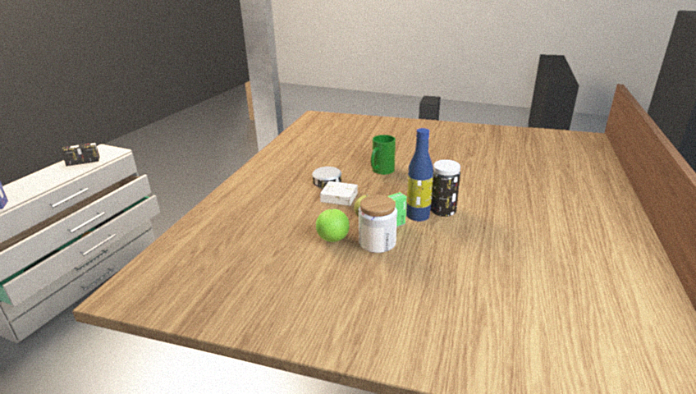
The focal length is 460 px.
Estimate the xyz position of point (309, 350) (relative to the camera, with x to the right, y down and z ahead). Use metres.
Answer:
(-0.067, 0.266, 0.797)

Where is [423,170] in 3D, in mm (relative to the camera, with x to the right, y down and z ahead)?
(178, -63, 1091)

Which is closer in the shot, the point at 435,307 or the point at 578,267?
the point at 435,307

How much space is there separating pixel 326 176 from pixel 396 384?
2.298ft

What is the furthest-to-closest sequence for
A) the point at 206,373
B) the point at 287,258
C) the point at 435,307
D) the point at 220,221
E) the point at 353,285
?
the point at 206,373 → the point at 220,221 → the point at 287,258 → the point at 353,285 → the point at 435,307

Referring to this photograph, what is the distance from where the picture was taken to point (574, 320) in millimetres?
846

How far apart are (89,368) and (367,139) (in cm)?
133.8

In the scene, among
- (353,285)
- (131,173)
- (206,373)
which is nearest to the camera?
(353,285)

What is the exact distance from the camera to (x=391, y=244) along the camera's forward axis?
3.410ft

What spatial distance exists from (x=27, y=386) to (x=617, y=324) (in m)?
1.886

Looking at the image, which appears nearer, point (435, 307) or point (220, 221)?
point (435, 307)

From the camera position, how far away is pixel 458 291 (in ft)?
3.027

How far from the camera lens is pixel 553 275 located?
96.1cm

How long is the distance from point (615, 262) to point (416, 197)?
0.454 meters

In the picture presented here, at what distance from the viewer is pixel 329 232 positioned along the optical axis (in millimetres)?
1046

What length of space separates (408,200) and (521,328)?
1.396 ft

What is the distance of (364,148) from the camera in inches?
62.03

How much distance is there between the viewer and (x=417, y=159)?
109.1 centimetres

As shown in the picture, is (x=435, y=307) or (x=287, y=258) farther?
(x=287, y=258)

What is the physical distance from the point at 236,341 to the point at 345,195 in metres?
0.520

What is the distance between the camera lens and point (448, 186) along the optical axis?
1.127m

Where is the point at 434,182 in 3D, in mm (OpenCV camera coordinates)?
(215, -36, 1142)

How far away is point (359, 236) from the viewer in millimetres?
1052
